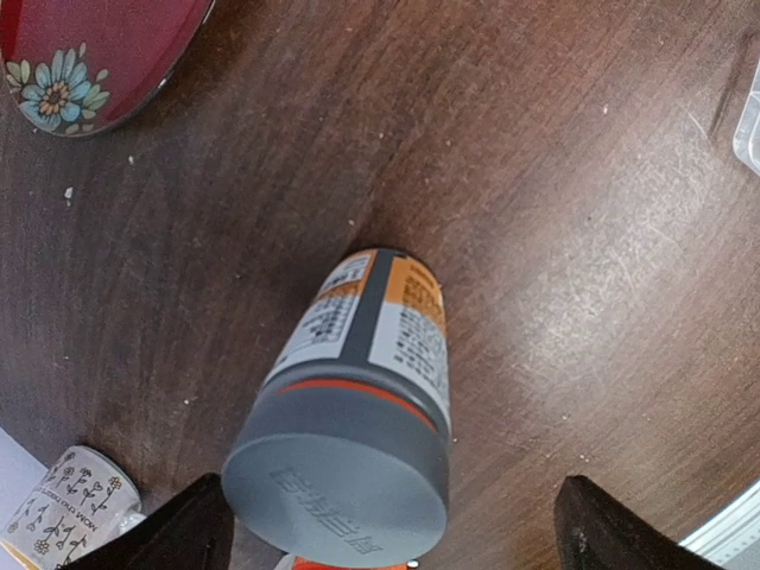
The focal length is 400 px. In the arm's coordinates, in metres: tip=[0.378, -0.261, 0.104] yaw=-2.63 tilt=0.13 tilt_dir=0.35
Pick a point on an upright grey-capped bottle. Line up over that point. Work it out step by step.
Upright grey-capped bottle: at (356, 404)
Spot straight below the gripper: (395, 504)
Offset right in the picture ≈ -0.008 m
Offset up in the picture ≈ 0.037 m
Picture right, in the arm's axes = (cos(yaw), sin(yaw)) = (cos(-2.63), sin(-2.63)) = (-0.872, -0.490)
Picture up, in the arm's axes = (-sin(yaw), cos(yaw)) = (0.490, -0.872)
Move = offset right × picture right + offset up × picture up = -0.008 × (-0.872, -0.490) + 0.037 × (0.490, -0.872) = (0.025, -0.028) m
New position = tip + move = (0.378, -0.261) + (0.025, -0.028) = (0.403, -0.289) m
Length of the move = √(0.025² + (-0.028)²) = 0.038 m
Already lined up (within 0.02 m)? 0.038 ≥ 0.02, so no
